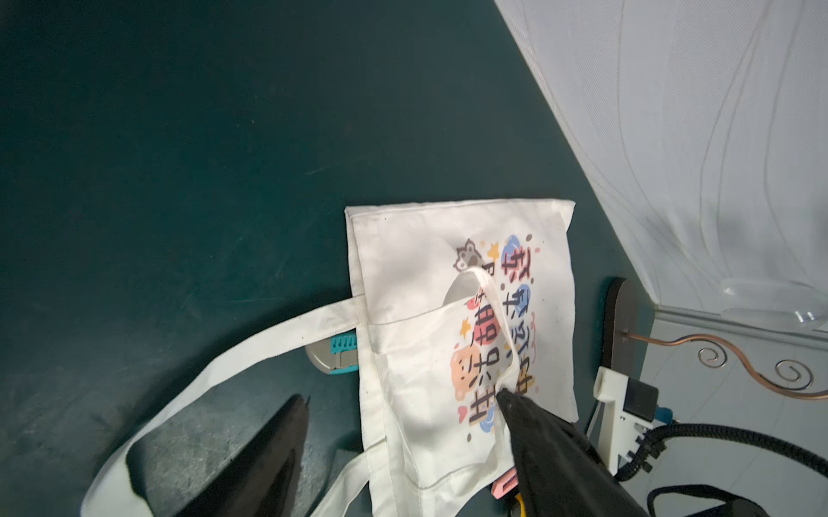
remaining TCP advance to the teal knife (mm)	130
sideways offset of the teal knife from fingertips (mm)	63 to the left
